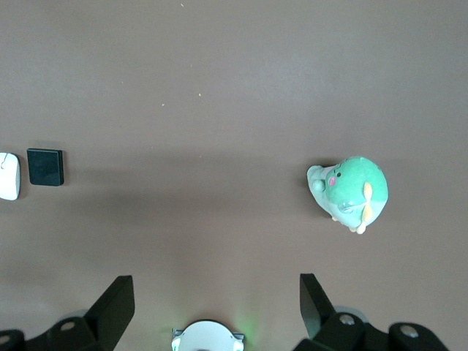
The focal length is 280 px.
* **claw alignment to the plush dinosaur at (349, 189):** 202 millimeters to the right, 3 millimeters up
* **the plush dinosaur at (349, 189) forward distance from tips along the approach axis:** 302 millimeters
